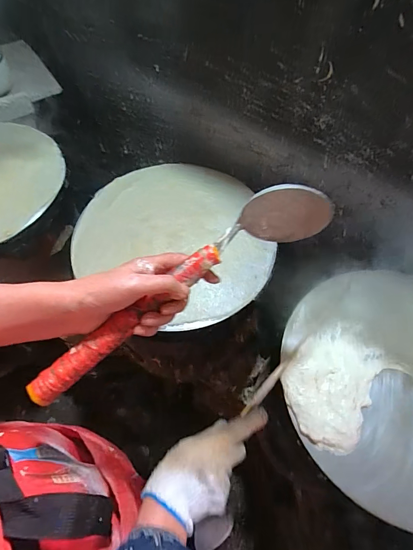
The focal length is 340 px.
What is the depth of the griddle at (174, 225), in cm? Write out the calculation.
Endpoints: (70, 248), (277, 248)
Physical span ≈ 41.3 cm
Span in pixels = 277 − 70 = 207 px
Depth = focal length × physical span / span in pixels = 340 × 41.3 / 207 = 67.8 cm
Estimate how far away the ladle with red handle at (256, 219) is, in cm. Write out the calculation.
Endpoints: (27, 391), (328, 198)
Physical span ≈ 37.5 cm
Span in pixels = √((328 − 27)² + (391 − 198)²) = 358 px
Depth = focal length × physical span / span in pixels = 340 × 37.5 / 358 = 35.6 cm
